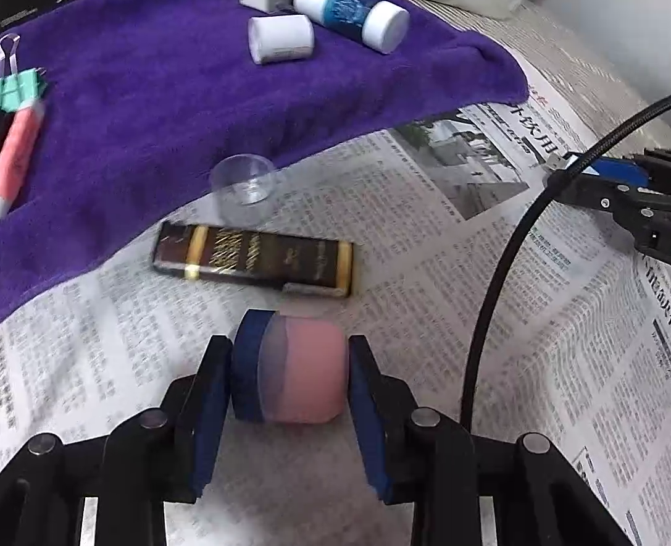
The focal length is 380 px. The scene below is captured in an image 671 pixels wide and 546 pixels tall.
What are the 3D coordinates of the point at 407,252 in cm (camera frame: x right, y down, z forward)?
(3.1, -0.8, 15.9)

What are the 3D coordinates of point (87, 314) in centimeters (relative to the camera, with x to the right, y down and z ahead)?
(-9.5, 1.7, 12.4)

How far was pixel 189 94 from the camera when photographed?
180mm

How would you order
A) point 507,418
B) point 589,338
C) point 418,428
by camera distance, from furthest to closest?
point 589,338 > point 507,418 > point 418,428

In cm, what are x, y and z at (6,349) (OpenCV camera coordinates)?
(-13.1, 3.5, 10.9)

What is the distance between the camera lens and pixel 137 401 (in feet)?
0.371

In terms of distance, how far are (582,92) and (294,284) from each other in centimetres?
33.8

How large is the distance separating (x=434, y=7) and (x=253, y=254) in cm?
33.2

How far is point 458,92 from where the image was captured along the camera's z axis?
20.1cm

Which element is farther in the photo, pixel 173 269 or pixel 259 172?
pixel 259 172

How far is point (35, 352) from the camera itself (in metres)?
0.112

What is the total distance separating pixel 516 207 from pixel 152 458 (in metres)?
0.191

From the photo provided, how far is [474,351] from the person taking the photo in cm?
13.9

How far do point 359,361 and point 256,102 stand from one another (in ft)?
0.339

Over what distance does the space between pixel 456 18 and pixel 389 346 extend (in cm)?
32.9

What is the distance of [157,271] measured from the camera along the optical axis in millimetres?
133

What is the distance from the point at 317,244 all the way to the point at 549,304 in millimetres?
109

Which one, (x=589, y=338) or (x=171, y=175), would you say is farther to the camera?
(x=589, y=338)

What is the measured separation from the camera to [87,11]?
0.603ft

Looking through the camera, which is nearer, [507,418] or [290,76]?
[507,418]

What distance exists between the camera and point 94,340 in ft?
0.394

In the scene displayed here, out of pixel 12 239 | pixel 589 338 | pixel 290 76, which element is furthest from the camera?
pixel 290 76

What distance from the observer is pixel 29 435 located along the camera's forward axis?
9.6 cm
